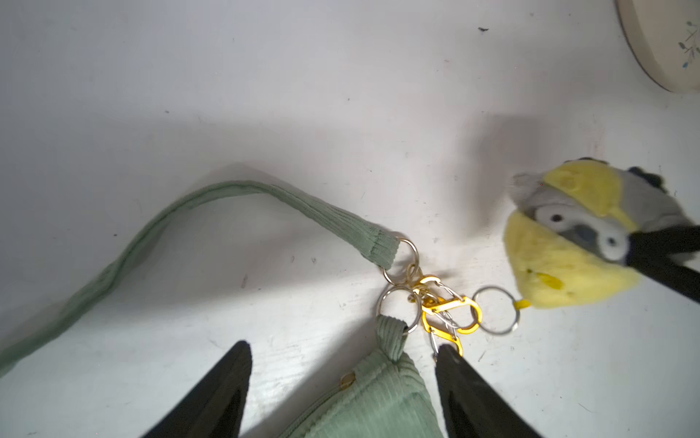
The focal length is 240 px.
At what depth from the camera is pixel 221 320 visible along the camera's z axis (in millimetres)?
143

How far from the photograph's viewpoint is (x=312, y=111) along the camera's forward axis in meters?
0.165

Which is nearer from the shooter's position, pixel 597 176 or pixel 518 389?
pixel 597 176

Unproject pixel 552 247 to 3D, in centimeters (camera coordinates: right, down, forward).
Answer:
(10.4, 1.6, 12.3)

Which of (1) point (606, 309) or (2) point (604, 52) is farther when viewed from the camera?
(2) point (604, 52)

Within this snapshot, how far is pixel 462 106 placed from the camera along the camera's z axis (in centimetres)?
20.1

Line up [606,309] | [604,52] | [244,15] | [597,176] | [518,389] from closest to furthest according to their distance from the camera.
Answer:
[597,176], [244,15], [518,389], [606,309], [604,52]

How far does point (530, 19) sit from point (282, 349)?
1.107 ft

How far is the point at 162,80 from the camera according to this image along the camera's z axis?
0.463 feet

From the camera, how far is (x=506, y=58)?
0.219 meters

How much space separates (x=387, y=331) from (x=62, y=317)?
0.171 meters

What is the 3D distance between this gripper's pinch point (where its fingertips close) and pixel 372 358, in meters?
0.071

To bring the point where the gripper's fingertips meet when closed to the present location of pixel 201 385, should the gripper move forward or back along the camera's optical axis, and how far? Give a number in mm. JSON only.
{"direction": "back", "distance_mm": 23}

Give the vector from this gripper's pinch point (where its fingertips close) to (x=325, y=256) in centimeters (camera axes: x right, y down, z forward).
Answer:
(-1.4, -2.4, 6.7)

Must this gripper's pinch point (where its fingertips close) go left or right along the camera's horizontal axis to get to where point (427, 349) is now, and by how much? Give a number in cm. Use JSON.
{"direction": "right", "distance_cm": 6.0}

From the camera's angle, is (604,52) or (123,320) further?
(604,52)

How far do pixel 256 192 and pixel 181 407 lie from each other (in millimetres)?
107

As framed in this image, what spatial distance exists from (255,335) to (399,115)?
6.72 inches

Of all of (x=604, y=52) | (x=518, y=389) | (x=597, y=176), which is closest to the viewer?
(x=597, y=176)

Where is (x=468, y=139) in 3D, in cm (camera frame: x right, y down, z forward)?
(10.0, -5.7, 20.1)

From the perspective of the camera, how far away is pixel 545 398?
0.696 ft

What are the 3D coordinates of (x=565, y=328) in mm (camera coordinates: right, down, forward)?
(200, 97, 223)

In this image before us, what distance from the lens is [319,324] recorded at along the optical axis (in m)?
0.159

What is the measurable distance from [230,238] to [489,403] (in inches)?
5.46

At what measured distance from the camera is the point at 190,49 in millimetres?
146

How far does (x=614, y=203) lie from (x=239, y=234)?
198 millimetres

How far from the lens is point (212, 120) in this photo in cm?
14.7
